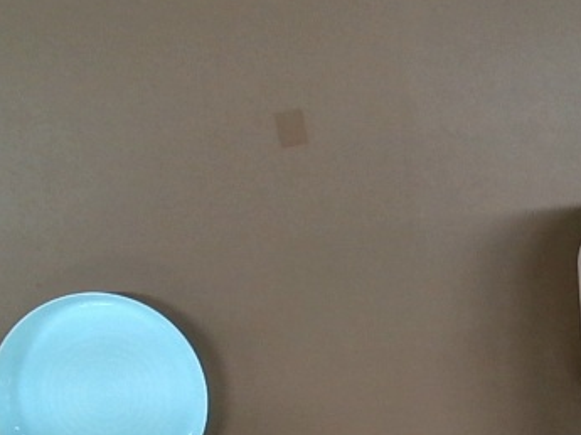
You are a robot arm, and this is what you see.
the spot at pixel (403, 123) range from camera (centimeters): 55
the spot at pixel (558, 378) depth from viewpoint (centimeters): 54
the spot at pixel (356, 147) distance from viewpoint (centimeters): 55
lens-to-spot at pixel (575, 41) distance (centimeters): 54
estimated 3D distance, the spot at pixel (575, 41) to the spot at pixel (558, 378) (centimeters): 29
